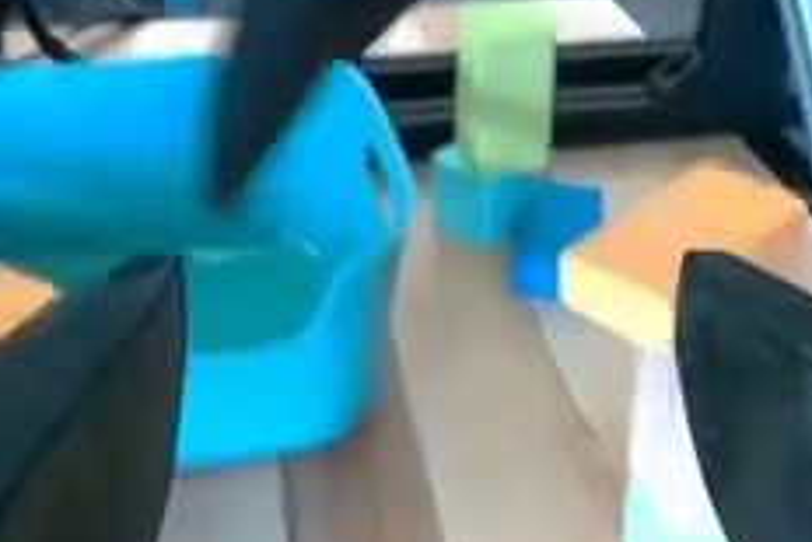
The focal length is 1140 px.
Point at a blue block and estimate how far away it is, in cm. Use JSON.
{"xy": [477, 194], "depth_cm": 44.8}
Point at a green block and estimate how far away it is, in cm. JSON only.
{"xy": [509, 29], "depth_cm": 42.1}
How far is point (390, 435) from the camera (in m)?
0.358
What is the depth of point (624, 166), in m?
0.506
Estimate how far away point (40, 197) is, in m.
0.430
